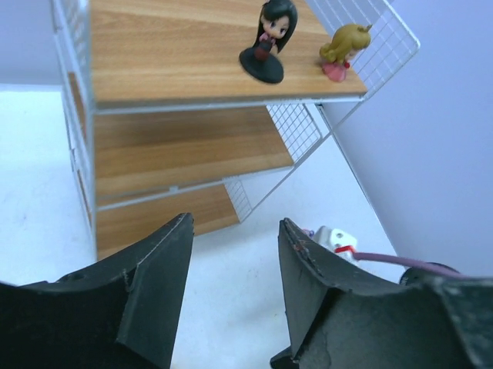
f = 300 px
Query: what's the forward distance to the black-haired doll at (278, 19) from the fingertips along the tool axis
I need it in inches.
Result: around 7.6 in
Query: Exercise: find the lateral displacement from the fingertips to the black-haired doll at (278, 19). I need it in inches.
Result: 1.2 in right
